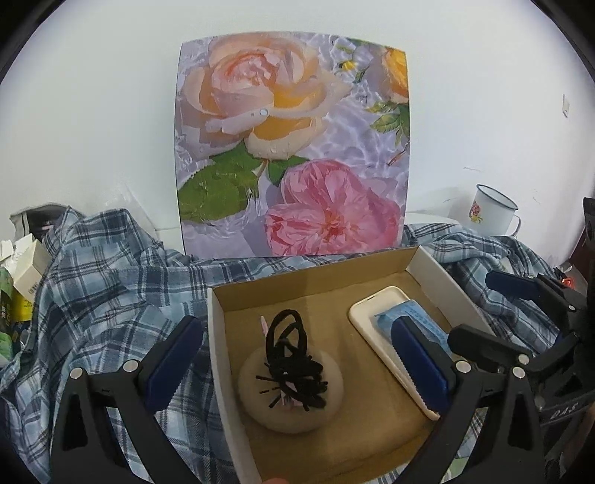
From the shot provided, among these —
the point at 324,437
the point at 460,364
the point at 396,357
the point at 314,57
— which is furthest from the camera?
the point at 314,57

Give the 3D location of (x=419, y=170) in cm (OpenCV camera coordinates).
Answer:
(23.5, -15.6, 37.6)

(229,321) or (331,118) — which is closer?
(229,321)

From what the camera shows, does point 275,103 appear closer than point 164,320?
No

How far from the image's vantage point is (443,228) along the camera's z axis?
31.7cm

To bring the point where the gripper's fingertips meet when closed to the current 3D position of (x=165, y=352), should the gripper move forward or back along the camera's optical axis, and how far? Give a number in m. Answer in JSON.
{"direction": "back", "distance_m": 0.059}

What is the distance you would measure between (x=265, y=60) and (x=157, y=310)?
12.06 inches

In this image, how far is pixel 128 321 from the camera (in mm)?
179

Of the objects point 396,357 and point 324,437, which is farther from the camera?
point 396,357

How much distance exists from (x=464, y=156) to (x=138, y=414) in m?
0.583

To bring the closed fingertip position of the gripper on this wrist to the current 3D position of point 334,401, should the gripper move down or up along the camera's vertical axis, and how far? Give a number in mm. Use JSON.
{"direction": "down", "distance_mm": 77}

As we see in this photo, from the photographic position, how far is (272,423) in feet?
0.421

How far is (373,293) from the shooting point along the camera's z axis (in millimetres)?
244

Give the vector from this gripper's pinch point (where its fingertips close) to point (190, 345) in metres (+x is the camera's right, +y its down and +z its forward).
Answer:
(-0.048, 0.008, -0.041)

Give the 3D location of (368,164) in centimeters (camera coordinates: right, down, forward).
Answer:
(8.8, -10.7, 25.9)

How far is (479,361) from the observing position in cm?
8.1

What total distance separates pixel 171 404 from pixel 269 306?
0.137m

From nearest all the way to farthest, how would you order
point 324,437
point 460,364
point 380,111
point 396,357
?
1. point 460,364
2. point 324,437
3. point 396,357
4. point 380,111

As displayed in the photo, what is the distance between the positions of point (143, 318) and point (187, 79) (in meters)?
0.278

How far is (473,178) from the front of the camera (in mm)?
403

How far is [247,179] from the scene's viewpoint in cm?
25.1

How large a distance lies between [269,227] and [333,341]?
15.1cm

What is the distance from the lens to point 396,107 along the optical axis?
23.2 cm

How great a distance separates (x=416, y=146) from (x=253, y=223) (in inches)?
12.72

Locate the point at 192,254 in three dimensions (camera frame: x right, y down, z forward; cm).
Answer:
(-13.5, 0.4, 27.5)

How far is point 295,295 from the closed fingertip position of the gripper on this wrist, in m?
0.102

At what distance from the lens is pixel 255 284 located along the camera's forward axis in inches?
8.07
